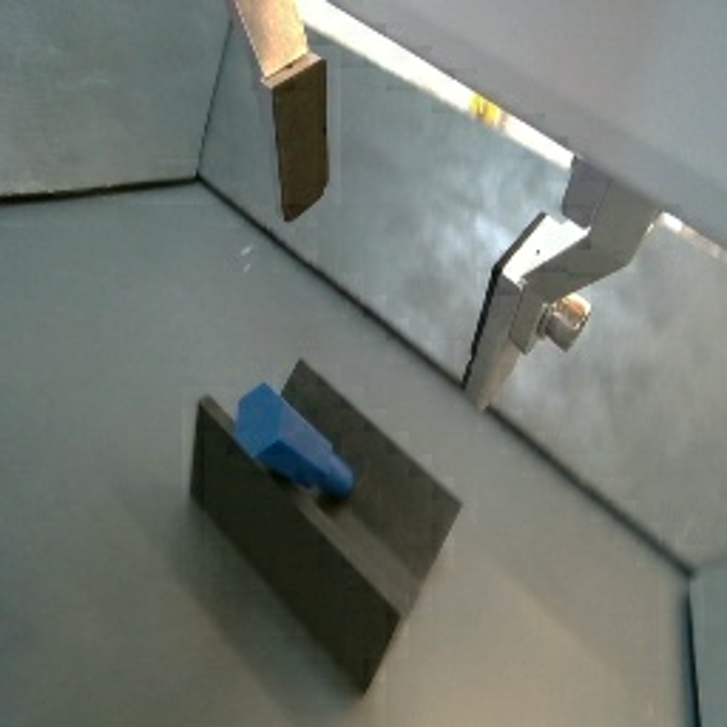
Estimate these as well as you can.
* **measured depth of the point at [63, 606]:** 0.183 m
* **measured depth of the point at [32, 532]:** 0.198 m
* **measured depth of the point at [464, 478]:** 0.319 m
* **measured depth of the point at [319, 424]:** 0.271 m
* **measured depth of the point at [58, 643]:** 0.174 m
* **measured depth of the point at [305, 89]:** 0.138 m
